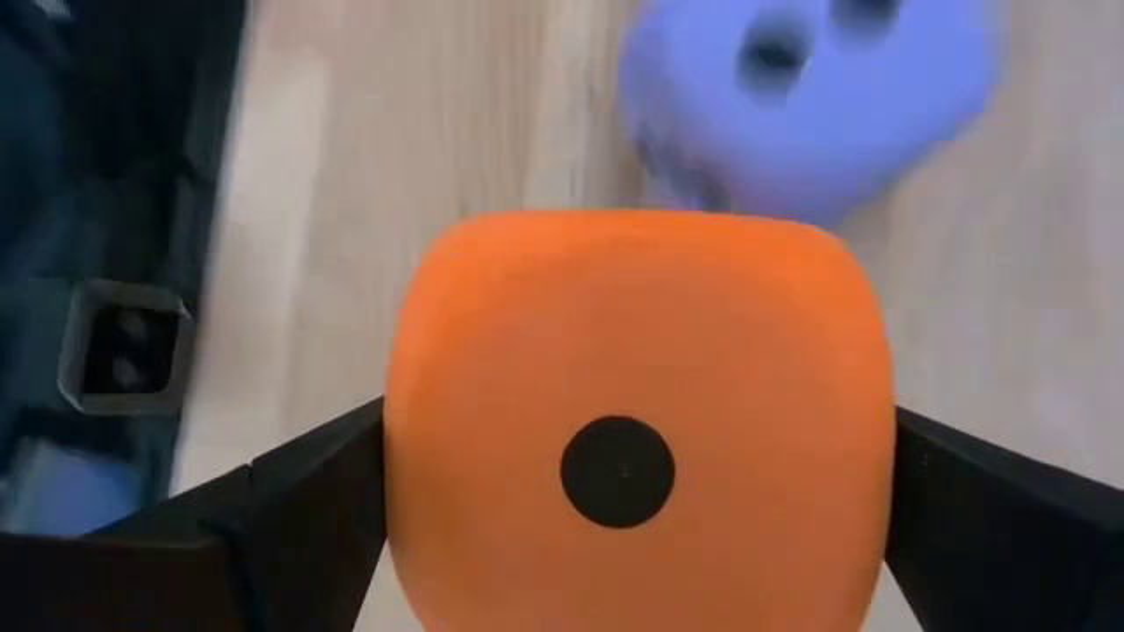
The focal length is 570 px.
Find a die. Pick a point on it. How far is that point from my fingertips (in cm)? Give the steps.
Where the fingertips would meet: at (619, 415), depth ≈ 10.9 cm
Die: at (638, 416), depth ≈ 7.6 cm
Ahead = object depth - fingertip depth = 7.6 - 10.9 = -3.3 cm
Right of the fingertips ≈ -0.1 cm
Down from the fingertips ≈ -0.5 cm
Straight-line distance = sqrt(ahead^2 + right^2 + down^2) = sqrt((-3.3)^2 + (-0.1)^2 + (-0.5)^2) = 3.3 cm
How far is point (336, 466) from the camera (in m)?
0.078
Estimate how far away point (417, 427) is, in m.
0.080
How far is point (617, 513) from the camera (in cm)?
7.6
